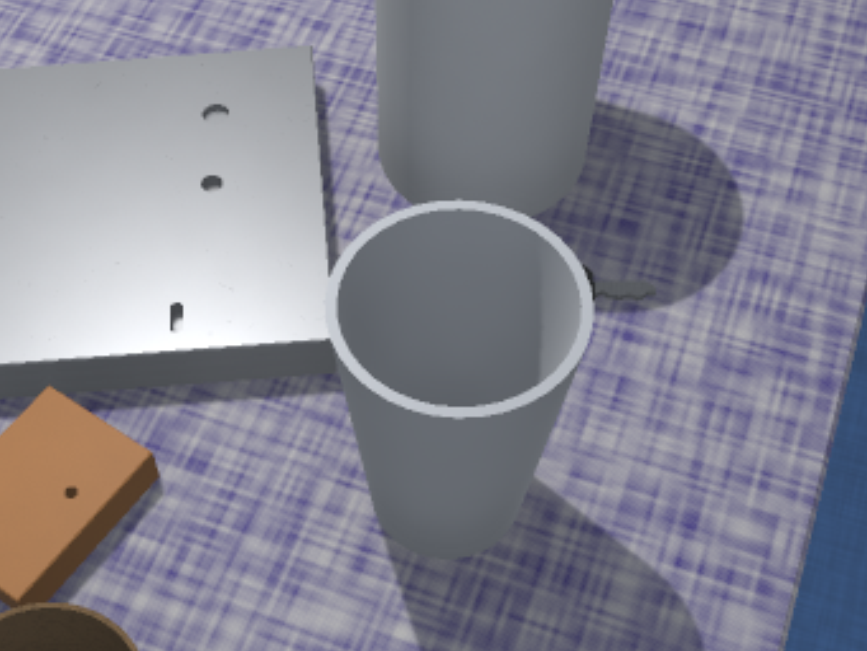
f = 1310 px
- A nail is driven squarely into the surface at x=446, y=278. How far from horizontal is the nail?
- 6 deg.
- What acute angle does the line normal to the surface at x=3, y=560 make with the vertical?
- 0 deg.
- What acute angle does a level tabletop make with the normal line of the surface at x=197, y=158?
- 90 deg.
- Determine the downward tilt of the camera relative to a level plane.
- 55 deg.
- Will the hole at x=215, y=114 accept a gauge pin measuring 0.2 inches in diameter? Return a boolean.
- True
